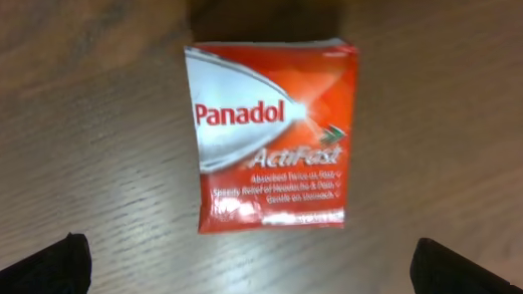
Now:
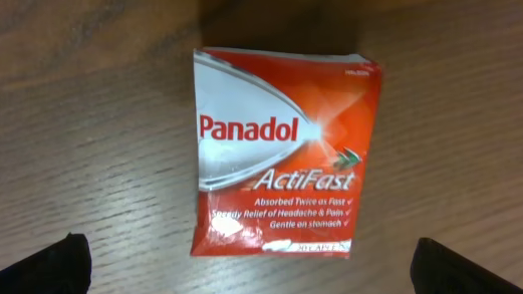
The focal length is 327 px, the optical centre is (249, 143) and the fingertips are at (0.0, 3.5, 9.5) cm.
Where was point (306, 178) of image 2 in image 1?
[296, 154]
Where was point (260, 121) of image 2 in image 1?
[249, 106]
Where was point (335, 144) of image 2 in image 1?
[320, 122]
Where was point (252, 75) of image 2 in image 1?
[239, 65]
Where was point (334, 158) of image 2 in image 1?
[320, 134]
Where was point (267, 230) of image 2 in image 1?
[265, 205]
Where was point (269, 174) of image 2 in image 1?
[262, 153]
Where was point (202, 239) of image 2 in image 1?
[207, 217]
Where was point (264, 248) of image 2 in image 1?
[263, 222]
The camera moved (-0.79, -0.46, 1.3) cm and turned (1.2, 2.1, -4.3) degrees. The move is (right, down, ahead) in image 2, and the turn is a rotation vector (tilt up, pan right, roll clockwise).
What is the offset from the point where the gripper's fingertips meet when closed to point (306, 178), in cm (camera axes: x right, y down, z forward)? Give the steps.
In image 1: (296, 154)
Lens distortion: small
With the camera's turn undone = (296, 154) rotated by (-1.2, -2.1, 4.3) degrees = (283, 164)
Shift in x = 283 - 306 = -23 px
Pixels from centre = 283 - 249 = 34 px
Depth = (focal length * move right - pixels from centre * move ahead) / shift = (327 * (-0.79) - 34 * 1.3) / (-23) = (-258.33 - 44.2) / (-23) = -302.53 / (-23) = 13.2 cm
Right of the camera = (x - centre x) * depth / focal length = (306 - 249) * 13.2 / 327 = 2.3 cm
Down from the camera = (y - centre y) * depth / focal length = (178 - 143) * 13.2 / 327 = 1.4 cm
Offset = (right, down, depth) - fingertips = (2.3, 1.4, 13.2) - (0.0, 3.5, 9.5) = (2.3, -2.1, 3.7) cm
Between the fingers? no
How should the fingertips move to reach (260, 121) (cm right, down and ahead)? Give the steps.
In image 1: (249, 106)
Lens distortion: small
With the camera's turn undone = (249, 106) rotated by (-1.2, -2.1, 4.3) degrees = (240, 113)
Shift in x = 240 - 260 = -20 px
Pixels from centre = 240 - 249 = -9 px
Depth = (focal length * move right - pixels from centre * move ahead) / shift = (327 * (-0.79) - (-9) * 1.3) / (-20) = (-258.33 - (-11.7)) / (-20) = -246.63 / (-20) = 12.3 cm
Right of the camera = (x - centre x) * depth / focal length = (260 - 249) * 12.3 / 327 = 0.4 cm
Down from the camera = (y - centre y) * depth / focal length = (121 - 143) * 12.3 / 327 = -0.8 cm
Offset = (right, down, depth) - fingertips = (0.4, -0.8, 12.3) - (0.0, 3.5, 9.5) = (0.4, -4.3, 2.8) cm
Between the fingers? no
